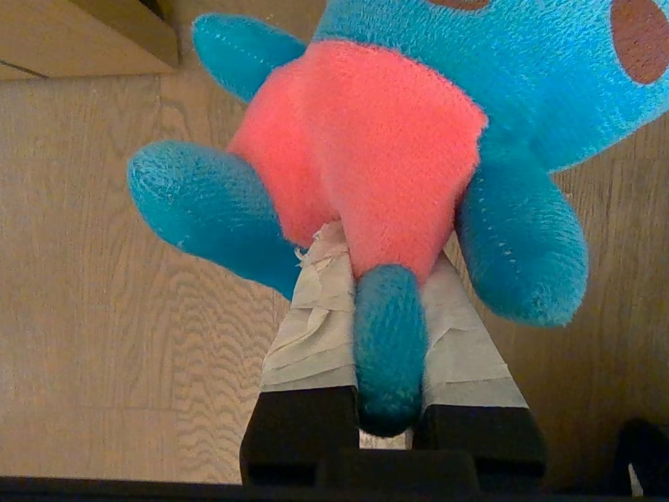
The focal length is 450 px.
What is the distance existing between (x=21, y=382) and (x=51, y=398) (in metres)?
0.045

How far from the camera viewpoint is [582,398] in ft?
1.786

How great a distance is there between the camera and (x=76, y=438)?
59.1 cm

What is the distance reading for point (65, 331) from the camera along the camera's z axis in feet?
1.870

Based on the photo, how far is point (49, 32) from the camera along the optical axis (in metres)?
0.372

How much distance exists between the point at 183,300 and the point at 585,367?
49.5 centimetres

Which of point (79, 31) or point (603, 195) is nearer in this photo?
point (79, 31)

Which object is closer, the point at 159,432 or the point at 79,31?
the point at 79,31

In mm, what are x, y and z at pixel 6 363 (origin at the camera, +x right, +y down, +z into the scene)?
(-430, 148, 582)

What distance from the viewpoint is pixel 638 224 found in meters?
0.514

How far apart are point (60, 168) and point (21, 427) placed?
13.86 inches

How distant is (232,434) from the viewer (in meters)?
0.581

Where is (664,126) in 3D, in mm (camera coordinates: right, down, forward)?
(368, -139, 499)

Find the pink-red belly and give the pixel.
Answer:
[373, 139]

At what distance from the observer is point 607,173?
509 mm

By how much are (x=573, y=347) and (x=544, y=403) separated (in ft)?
0.254

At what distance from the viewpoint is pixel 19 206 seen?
0.551 m

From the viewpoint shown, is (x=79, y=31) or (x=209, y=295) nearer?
(x=79, y=31)
